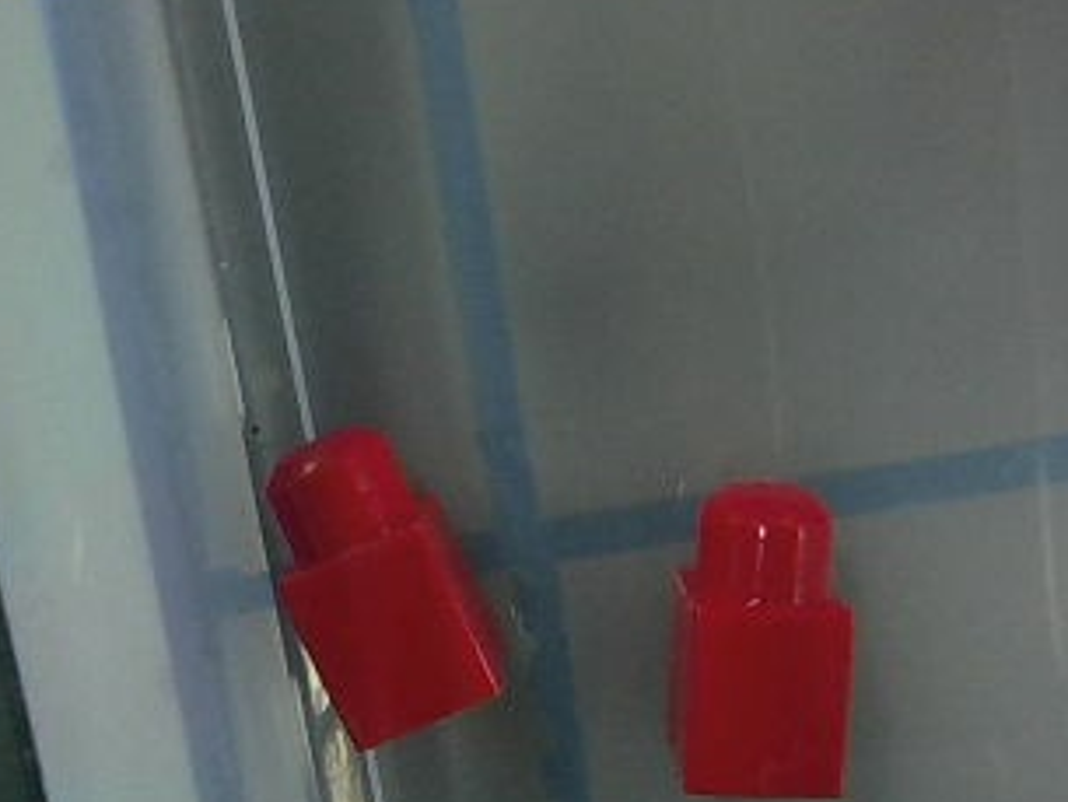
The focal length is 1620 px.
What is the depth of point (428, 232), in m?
0.334
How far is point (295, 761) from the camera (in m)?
0.348
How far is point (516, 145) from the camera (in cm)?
33.2
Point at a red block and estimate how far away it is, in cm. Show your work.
Position in the image: (761, 656)
Endpoints: (752, 798), (776, 483)
Size in the image = sqrt((776 - 752)^2 + (798 - 483)^2) = 316 px
Real size ≈ 6.1 cm
Depth = focal length * real size / size in the image = 1620 * 6.1 / 316 = 31.3 cm
